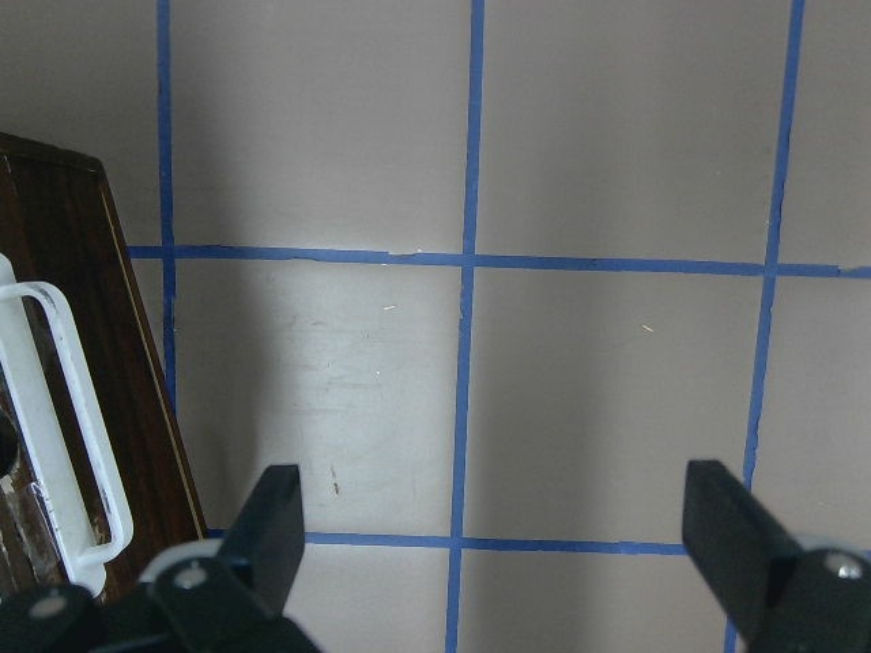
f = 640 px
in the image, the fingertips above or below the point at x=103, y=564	above
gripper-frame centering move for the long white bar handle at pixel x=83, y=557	left 8.7 in / down 5.2 in
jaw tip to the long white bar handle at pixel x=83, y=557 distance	12.2 in
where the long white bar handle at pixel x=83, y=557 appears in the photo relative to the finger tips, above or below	below
